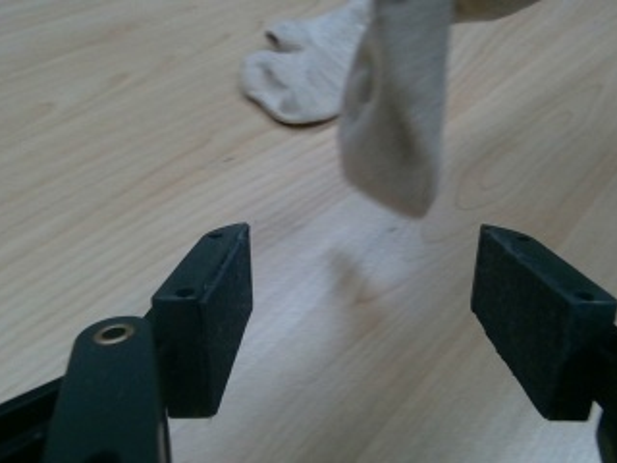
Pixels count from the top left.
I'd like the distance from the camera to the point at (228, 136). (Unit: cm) About 24.1 cm.
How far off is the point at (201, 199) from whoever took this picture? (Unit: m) About 0.210 m.
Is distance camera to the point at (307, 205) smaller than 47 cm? Yes.
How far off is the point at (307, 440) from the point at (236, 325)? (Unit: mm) About 73 mm.
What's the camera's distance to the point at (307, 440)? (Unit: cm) About 14.1 cm.
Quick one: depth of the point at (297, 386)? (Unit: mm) About 152 mm.
